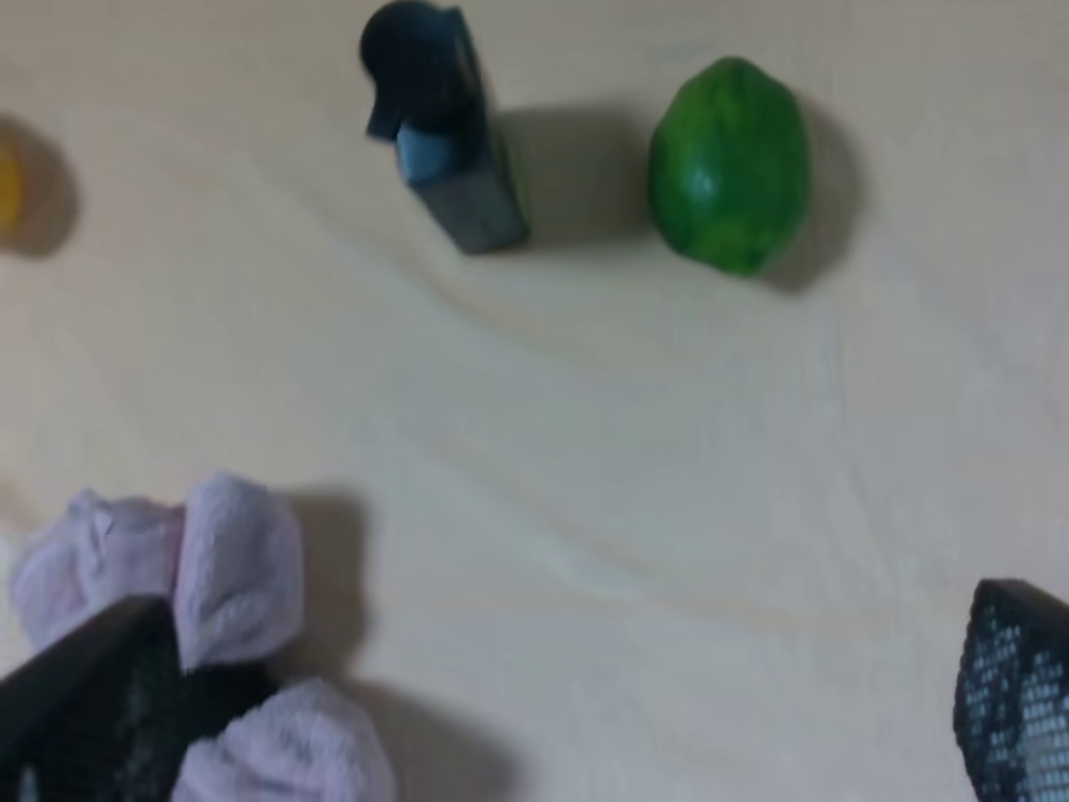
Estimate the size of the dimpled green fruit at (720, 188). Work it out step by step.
True size ≈ 7.6 cm
Opposite edges: (681, 253), (784, 85)
Apparent size = √((784 - 681)² + (253 - 85)²) = 197 px
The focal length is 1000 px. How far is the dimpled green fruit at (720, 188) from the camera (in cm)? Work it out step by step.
Distance = focal length × true size / apparent size = 1000 × 7.6 / 197 = 38.6 cm
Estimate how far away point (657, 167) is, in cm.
39.9
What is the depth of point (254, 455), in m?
0.45
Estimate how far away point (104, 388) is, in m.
0.47
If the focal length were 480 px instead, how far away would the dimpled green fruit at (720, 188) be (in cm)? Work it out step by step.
Distance = focal length × true size / apparent size = 480 × 7.6 / 197 = 18.5 cm
